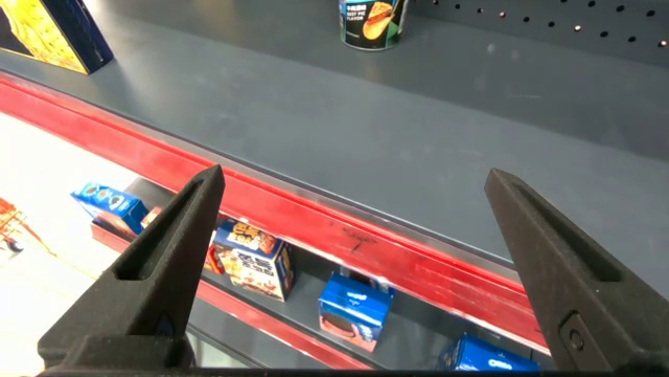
[request] How much extra distance from the camera does the point at 514,69 have compared with the point at 48,31?
[reply] 6.3 centimeters.
[request] Depth-wise, the point at 210,66 or the point at 625,180: which comes first?
[reply] The point at 625,180.
[request] Give me the depth of the point at 273,294.
[reply] 57.7 centimeters.
[request] Give me the depth of the point at 261,80.
[reply] 35.4 centimeters.
[request] Depth to the point at 456,103, please.
[reply] 34.0 centimeters.
